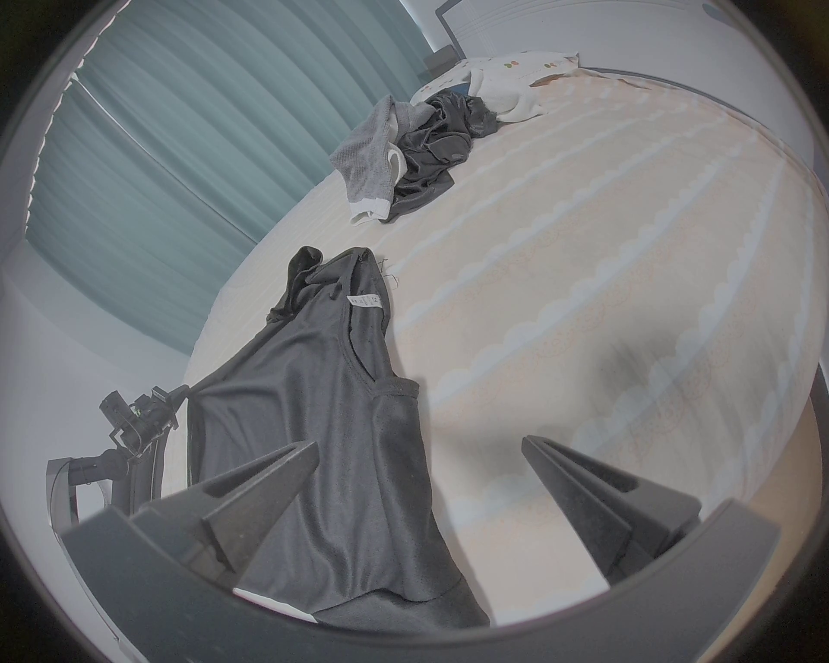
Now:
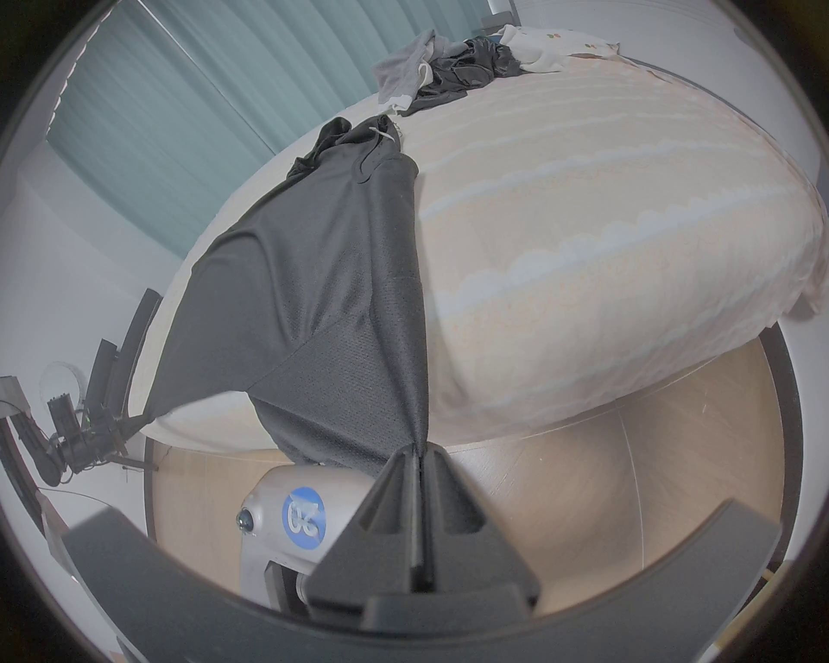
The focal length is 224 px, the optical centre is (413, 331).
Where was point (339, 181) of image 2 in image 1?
[337, 374]
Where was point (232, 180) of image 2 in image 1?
[218, 273]
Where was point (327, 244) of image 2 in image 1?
[362, 511]
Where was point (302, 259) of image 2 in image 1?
[335, 515]
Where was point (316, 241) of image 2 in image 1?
[344, 494]
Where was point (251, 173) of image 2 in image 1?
[236, 264]
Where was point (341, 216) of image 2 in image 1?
[364, 465]
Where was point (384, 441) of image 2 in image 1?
out of view
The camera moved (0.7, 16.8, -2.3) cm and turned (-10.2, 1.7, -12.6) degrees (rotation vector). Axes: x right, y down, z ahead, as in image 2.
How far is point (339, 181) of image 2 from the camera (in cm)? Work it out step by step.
Same point in image 1: (337, 374)
Lens distortion: too large to triangulate
Depth by eye ≈ 23.2 cm
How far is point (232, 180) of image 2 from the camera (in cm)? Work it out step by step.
Same point in image 1: (218, 273)
Lens distortion: too large to triangulate
Depth by eye ≈ 123.3 cm
